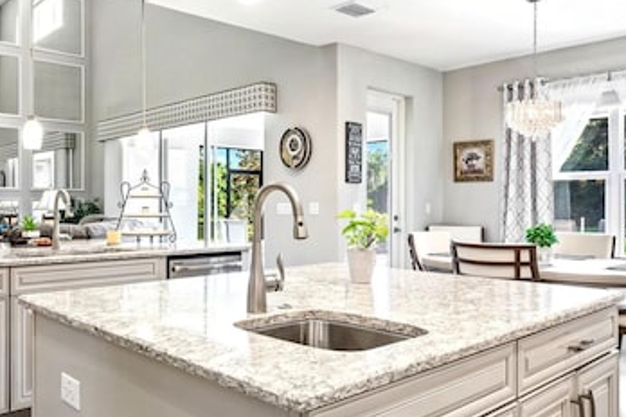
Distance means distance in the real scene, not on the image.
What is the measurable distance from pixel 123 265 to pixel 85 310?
178 centimetres

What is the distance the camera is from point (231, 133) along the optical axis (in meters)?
6.75

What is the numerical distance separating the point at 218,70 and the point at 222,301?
16.8 ft

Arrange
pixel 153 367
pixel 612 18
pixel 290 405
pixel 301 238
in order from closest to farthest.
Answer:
1. pixel 290 405
2. pixel 153 367
3. pixel 301 238
4. pixel 612 18

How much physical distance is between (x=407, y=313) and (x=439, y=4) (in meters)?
3.45

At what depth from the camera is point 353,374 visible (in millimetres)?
1060

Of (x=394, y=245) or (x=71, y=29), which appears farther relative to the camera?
(x=71, y=29)

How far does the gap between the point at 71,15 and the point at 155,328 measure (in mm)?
9112

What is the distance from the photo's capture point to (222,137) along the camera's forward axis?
677cm

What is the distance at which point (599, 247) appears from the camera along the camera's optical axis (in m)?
5.10

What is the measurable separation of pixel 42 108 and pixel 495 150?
6.67 m

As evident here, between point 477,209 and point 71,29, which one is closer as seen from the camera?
point 477,209

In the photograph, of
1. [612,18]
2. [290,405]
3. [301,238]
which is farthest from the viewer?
[612,18]

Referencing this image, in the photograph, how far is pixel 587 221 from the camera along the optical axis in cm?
599

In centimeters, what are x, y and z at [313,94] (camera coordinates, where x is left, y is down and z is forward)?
(1, -109, 556)

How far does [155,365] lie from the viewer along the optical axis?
49.4 inches

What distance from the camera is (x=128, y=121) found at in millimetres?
7942

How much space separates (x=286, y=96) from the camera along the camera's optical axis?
228 inches

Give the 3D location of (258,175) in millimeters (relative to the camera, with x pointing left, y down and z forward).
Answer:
(646, -382, 6579)

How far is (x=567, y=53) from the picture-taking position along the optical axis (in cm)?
596

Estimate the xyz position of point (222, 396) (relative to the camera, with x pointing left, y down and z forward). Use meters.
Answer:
(0.18, 0.36, 1.10)

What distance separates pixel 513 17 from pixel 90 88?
6.73 meters
